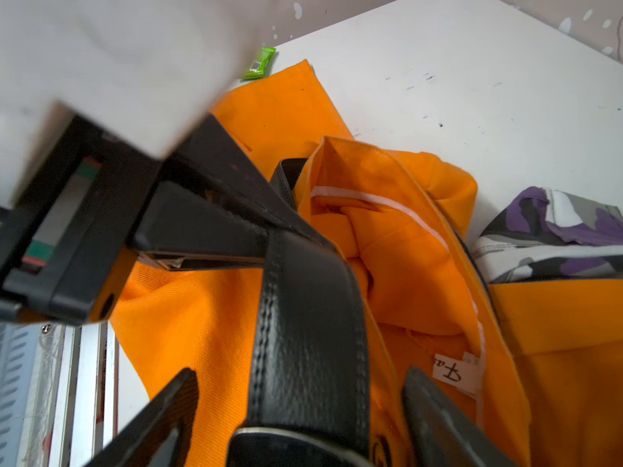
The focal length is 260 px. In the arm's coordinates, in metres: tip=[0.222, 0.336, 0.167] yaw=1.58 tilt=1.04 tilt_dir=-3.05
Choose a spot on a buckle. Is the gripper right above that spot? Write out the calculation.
Buckle: pixel (292, 448)
Where the gripper would land: (301, 380)
Offset right in the picture ~ 0.002 m
Offset up in the picture ~ -0.016 m
Picture right, in the arm's axes = (cos(yaw), sin(yaw)) = (cos(1.58), sin(1.58)) = (-0.009, 1.000)
Picture up, in the arm's axes = (-sin(yaw), cos(yaw)) = (-1.000, -0.009)
Move = offset right * picture right + offset up * picture up = 0.002 * (-0.009, 1.000) + (-0.016) * (-1.000, -0.009) = (0.016, 0.002) m
Goal = tip + move = (0.222, 0.336) + (0.016, 0.002) = (0.238, 0.338) m
Length of the move = sqrt(0.016**2 + 0.002**2) = 0.016 m
Lined up (within 0.02 m)? 0.016 < 0.02, so yes
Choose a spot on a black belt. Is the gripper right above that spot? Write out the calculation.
Black belt: pixel (307, 323)
Where the gripper would land: (301, 380)
Offset right in the picture ~ 0.006 m
Offset up in the picture ~ 0.012 m
Picture right, in the arm's axes = (cos(yaw), sin(yaw)) = (cos(1.58), sin(1.58)) = (-0.009, 1.000)
Picture up, in the arm's axes = (-sin(yaw), cos(yaw)) = (-1.000, -0.009)
Move = offset right * picture right + offset up * picture up = 0.006 * (-0.009, 1.000) + 0.012 * (-1.000, -0.009) = (-0.012, 0.006) m
Goal = tip + move = (0.222, 0.336) + (-0.012, 0.006) = (0.210, 0.342) m
Length of the move = sqrt((-0.012)**2 + 0.006**2) = 0.013 m
Lined up (within 0.02 m)? 0.013 < 0.02, so yes
